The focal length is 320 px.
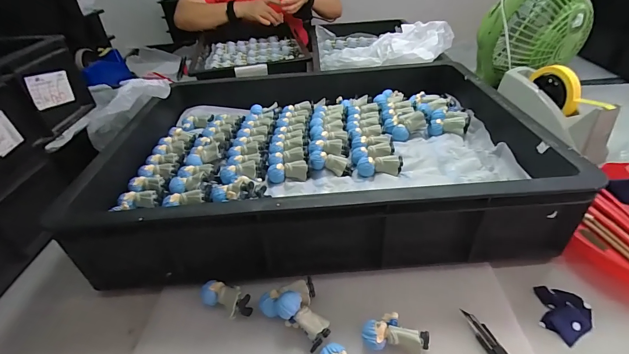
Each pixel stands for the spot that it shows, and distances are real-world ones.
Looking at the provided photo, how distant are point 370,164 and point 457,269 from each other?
0.563ft

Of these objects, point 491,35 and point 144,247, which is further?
point 491,35

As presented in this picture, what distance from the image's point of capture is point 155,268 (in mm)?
405

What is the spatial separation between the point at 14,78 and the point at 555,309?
27.51 inches

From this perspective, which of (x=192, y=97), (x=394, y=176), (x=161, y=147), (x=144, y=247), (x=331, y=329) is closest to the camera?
(x=331, y=329)

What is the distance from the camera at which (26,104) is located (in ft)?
1.410

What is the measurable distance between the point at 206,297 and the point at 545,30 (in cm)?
77.4

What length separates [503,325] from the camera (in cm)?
33.4

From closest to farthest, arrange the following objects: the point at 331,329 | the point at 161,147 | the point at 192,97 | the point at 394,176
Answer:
1. the point at 331,329
2. the point at 394,176
3. the point at 161,147
4. the point at 192,97

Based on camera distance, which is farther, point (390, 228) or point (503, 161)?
point (503, 161)

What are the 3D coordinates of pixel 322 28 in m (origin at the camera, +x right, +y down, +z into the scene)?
(0.027, -0.491, 1.061)

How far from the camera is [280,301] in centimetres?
34.0

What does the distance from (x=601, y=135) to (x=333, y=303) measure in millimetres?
516

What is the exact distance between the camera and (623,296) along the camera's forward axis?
0.353m

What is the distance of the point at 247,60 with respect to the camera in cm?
96.2

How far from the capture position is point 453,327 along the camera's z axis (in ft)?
1.100

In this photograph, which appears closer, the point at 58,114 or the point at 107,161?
the point at 107,161

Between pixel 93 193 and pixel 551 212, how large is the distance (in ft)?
1.797

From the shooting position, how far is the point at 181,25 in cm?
107.3

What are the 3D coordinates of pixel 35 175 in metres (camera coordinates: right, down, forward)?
(-0.397, -0.002, 0.456)

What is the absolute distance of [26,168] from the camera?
0.441 metres

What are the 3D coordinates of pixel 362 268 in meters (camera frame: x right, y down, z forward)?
(0.060, 0.113, 0.395)

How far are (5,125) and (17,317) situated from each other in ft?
0.787
